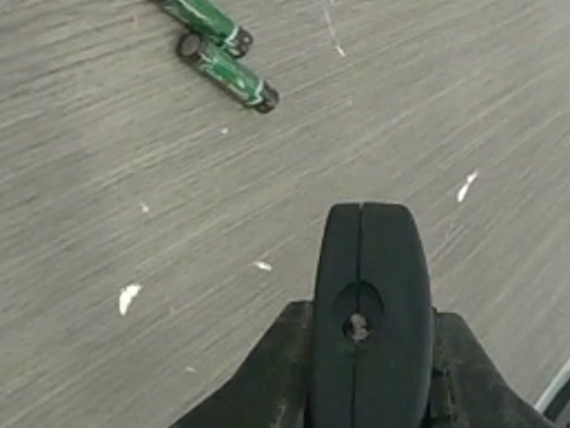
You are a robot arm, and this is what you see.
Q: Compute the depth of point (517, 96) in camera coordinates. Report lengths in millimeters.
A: 525
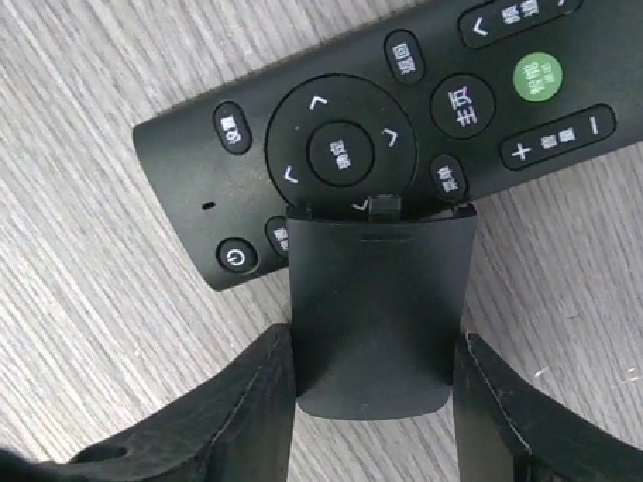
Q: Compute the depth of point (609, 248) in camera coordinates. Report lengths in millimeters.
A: 134
